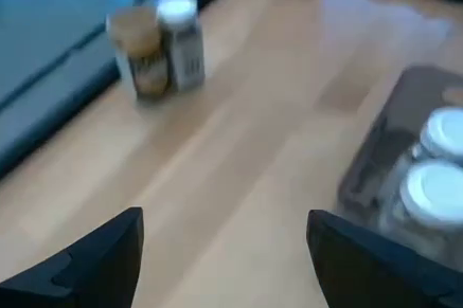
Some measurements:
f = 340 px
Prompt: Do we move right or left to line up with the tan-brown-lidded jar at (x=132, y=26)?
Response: left

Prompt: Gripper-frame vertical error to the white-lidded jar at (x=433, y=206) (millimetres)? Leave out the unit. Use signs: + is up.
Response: -44

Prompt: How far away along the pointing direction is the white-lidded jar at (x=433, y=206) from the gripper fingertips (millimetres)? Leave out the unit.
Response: 101

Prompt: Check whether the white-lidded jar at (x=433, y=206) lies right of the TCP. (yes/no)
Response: yes

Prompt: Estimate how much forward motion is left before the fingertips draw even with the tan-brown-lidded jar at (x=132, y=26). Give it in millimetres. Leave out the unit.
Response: 301

